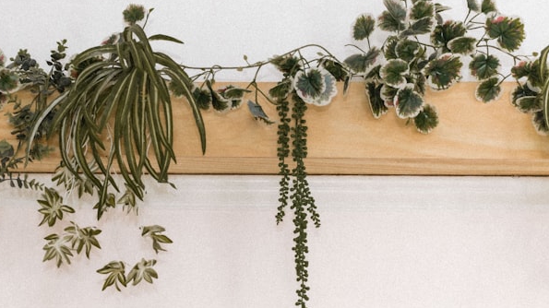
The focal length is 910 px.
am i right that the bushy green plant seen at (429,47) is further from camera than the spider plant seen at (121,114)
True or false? true
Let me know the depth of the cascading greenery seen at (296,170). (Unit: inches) It's roughly 55.2 in from the lens.
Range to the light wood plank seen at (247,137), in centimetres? The camera is 141.7 cm from the light wood plank seen at (247,137).
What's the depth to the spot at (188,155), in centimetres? It's about 142.1 cm away.
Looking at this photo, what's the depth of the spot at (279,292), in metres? Roughly 1.533 m.
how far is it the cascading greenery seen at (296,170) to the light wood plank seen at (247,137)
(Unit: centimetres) Approximately 9.1 cm.
